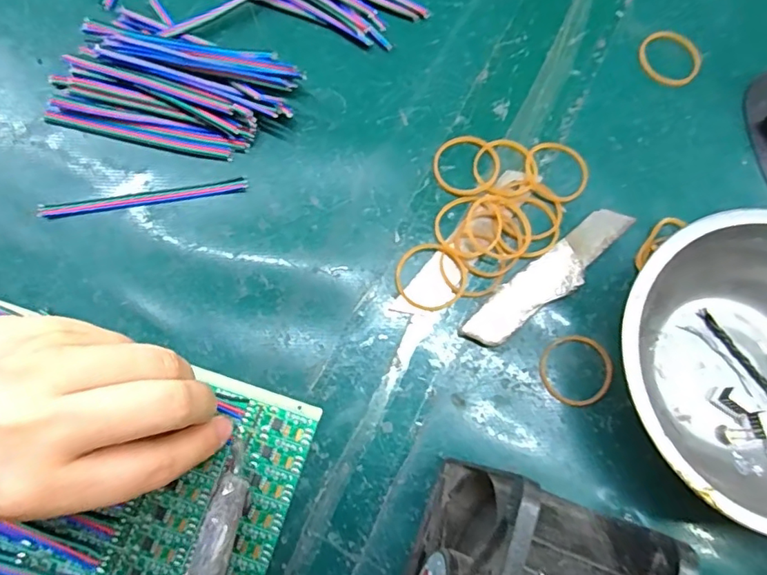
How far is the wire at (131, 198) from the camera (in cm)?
25.4
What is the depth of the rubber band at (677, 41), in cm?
28.4
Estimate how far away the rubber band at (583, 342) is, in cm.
23.6
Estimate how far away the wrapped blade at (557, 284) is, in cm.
24.6
